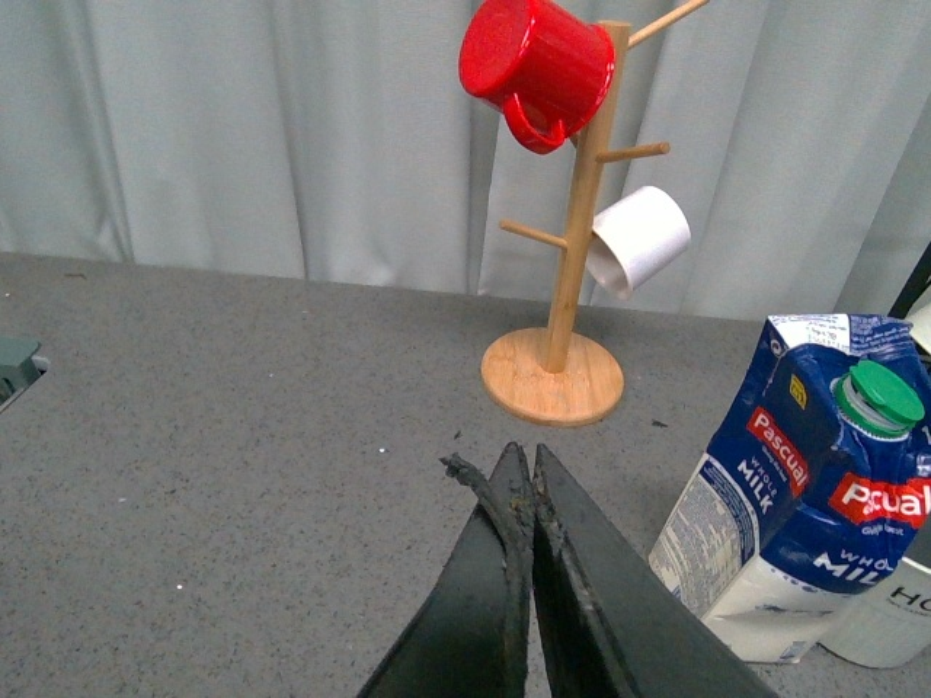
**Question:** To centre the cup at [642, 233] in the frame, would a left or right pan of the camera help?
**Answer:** right

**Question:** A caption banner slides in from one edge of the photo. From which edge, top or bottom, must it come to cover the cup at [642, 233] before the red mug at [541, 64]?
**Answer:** bottom

